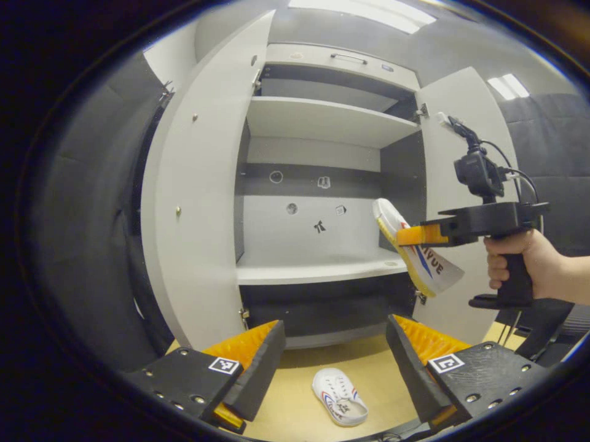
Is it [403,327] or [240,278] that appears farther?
[240,278]

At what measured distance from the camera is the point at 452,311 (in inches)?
12.60

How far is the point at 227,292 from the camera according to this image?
293 millimetres

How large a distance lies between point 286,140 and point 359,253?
479 millimetres

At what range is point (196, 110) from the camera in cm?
14.4

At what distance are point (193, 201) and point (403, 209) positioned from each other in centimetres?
55.1

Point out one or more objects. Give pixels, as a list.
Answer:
- wooden floor [298,404]

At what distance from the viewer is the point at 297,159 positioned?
1.957 feet

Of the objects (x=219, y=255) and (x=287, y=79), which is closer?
(x=219, y=255)

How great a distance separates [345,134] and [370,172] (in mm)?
180

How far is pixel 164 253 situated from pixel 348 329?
532 millimetres

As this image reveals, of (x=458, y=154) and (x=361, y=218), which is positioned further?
(x=361, y=218)

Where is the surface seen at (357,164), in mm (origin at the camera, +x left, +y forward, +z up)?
(-208, 617, 222)

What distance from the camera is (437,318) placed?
0.362m

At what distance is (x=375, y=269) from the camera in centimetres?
43.2

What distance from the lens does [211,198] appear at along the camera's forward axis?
0.786 feet

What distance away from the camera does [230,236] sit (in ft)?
1.141

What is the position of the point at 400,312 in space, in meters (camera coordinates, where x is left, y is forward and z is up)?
(-0.328, 0.505, -0.341)
